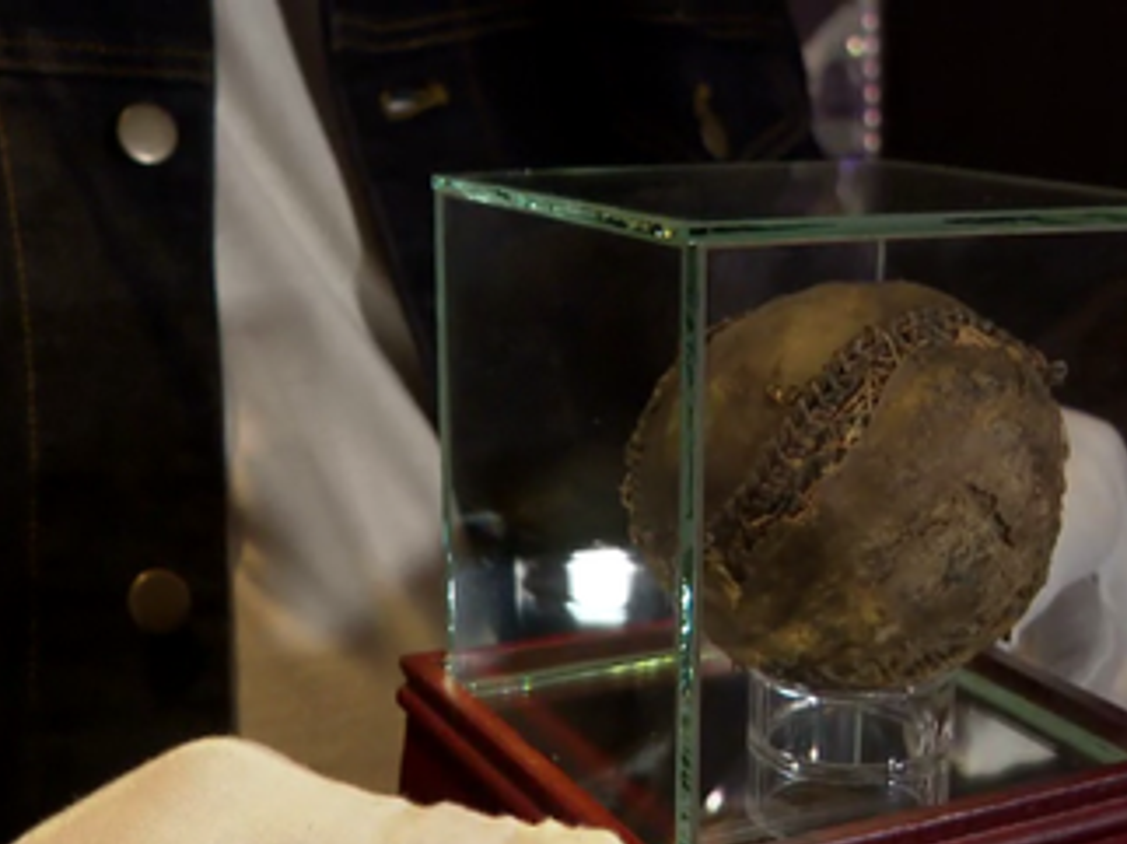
- the weathered leather baseball at (859, 485) est. width: 0.070m
- camera depth of the weathered leather baseball at (859, 485): 0.422m
